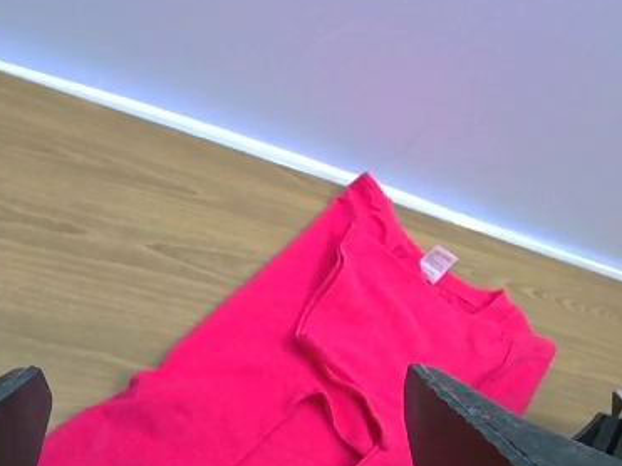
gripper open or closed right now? It's open, with the two dark fingers well apart.
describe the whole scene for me A bright pinkish-red piece of fabric lies loosely folded on a wood-grain surface, with a small white tag on it. Behind it is a plain pale grey-lilac area with a bright white strip along its edge. Dark gripper parts show at the bottom corners.
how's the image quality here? Bright, slightly soft
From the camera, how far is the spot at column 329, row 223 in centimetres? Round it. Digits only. 63
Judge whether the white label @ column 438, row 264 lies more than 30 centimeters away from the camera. yes
